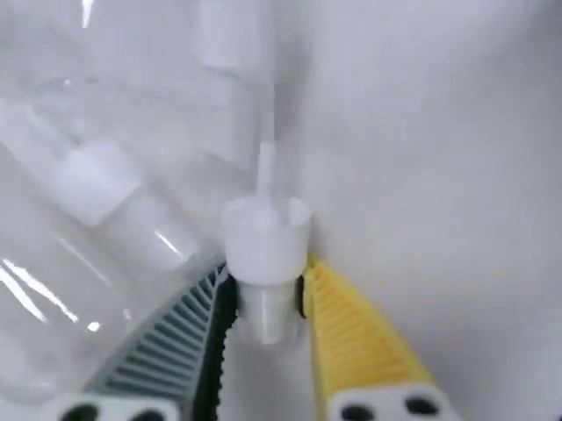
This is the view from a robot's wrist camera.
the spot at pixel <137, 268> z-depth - 14 centimeters
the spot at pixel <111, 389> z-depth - 9 centimeters
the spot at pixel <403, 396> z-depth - 9 centimeters
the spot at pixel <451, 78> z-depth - 12 centimeters
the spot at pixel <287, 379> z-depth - 14 centimeters
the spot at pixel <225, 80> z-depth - 12 centimeters
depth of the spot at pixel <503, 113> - 12 centimeters
